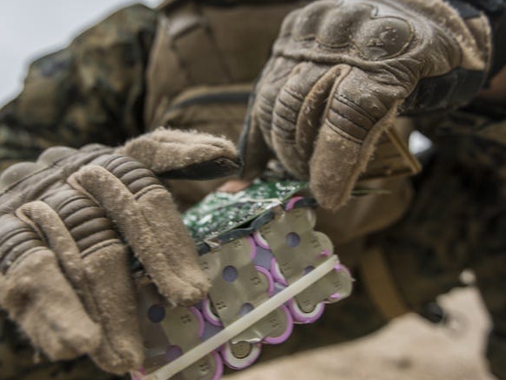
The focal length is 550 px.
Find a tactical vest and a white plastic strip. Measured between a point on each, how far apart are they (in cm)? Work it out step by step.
Tactical vest: pixel (223, 86), depth ~ 53.1 cm
White plastic strip: pixel (238, 325), depth ~ 28.0 cm
Offset across the image ~ 15.0 cm
Depth offset = 53.1 - 28.0 = 25.1 cm
Straight-line distance = sqrt(offset across the image**2 + depth offset**2) = sqrt(15.0**2 + 25.1**2) = 29.2 cm
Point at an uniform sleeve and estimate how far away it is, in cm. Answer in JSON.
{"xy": [51, 117], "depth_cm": 56.5}
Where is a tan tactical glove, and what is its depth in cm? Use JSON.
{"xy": [82, 242], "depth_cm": 26.6}
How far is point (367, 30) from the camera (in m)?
0.311
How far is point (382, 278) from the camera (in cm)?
58.2
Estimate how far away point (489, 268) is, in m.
0.633
